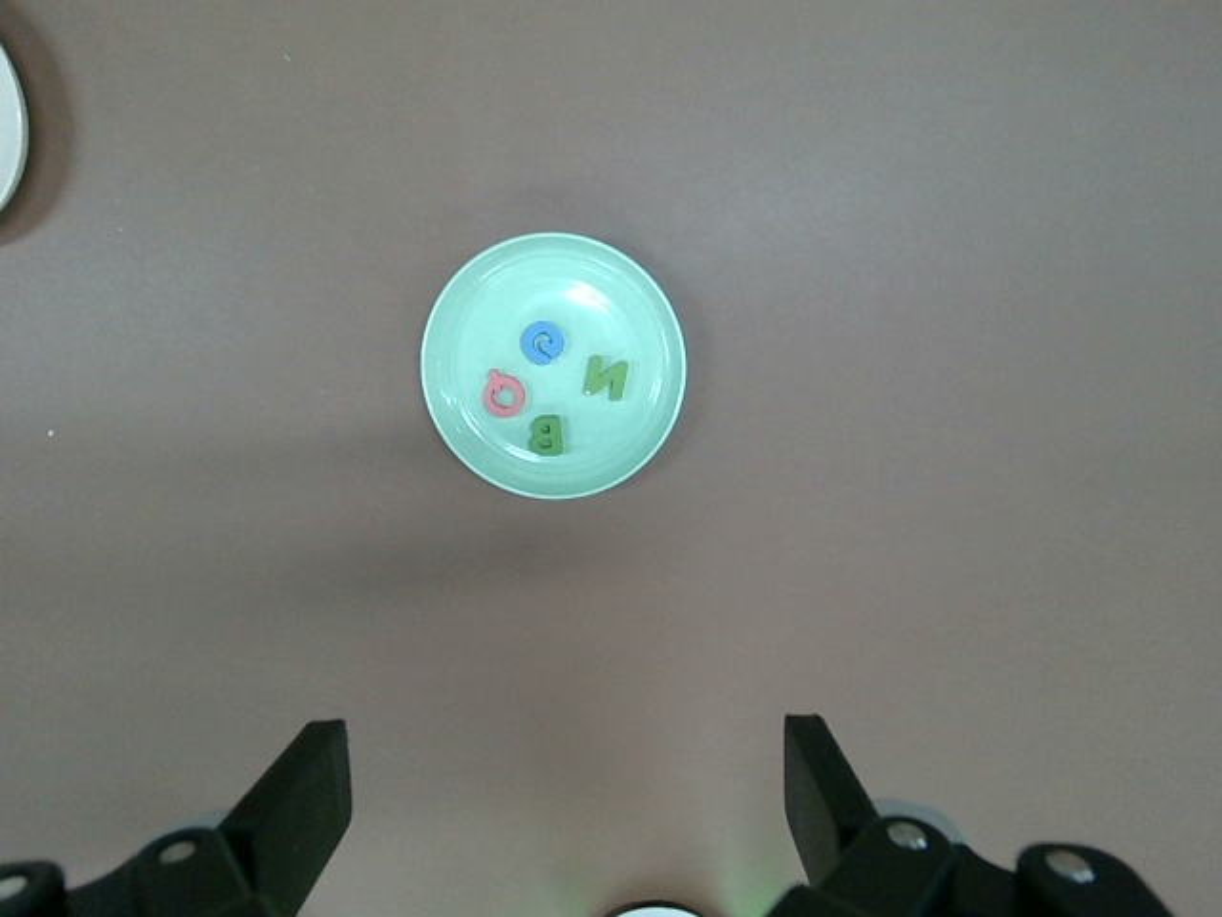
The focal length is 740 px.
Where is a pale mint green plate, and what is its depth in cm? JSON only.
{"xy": [554, 362], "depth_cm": 57.2}
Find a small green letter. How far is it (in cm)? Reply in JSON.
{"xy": [600, 377], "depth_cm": 57.1}
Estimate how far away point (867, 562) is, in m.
0.601
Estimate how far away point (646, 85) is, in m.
0.531
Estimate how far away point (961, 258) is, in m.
0.549
